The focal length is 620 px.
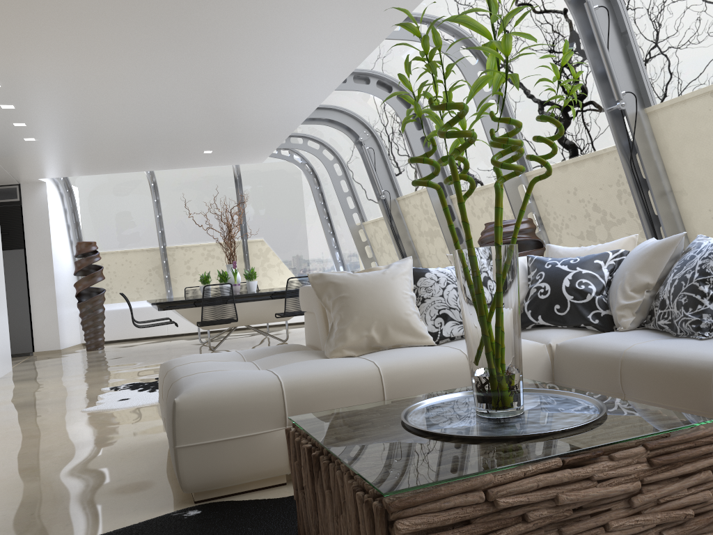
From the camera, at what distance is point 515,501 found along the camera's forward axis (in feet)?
4.60

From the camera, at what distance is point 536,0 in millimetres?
5098

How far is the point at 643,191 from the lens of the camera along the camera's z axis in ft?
15.4

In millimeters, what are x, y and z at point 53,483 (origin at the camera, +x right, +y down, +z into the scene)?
(-1488, 1061, 3030)

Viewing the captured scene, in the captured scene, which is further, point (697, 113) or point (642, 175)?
point (642, 175)

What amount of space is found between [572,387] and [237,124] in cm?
596

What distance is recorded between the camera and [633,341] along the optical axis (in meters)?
2.77

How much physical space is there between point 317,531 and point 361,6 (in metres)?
3.95

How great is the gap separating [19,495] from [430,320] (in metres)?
2.18

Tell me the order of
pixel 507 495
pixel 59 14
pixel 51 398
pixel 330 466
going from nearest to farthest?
pixel 507 495 → pixel 330 466 → pixel 59 14 → pixel 51 398

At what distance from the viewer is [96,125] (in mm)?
7254

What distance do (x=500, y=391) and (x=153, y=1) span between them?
3.77m

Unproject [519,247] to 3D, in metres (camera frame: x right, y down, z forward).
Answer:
(1.47, -0.18, 5.58)

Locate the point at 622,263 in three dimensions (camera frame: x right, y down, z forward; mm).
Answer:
(1415, -20, 3282)

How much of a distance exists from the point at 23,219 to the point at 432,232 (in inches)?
275

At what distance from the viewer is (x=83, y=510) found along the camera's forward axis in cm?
261

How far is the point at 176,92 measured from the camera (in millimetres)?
6338

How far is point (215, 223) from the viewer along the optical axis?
11.9m

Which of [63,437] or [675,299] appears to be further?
[63,437]

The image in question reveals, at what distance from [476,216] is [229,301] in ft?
10.5

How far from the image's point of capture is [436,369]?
9.51 ft

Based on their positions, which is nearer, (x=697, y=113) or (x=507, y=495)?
(x=507, y=495)

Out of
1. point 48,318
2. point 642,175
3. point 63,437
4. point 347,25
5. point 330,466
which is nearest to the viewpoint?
point 330,466
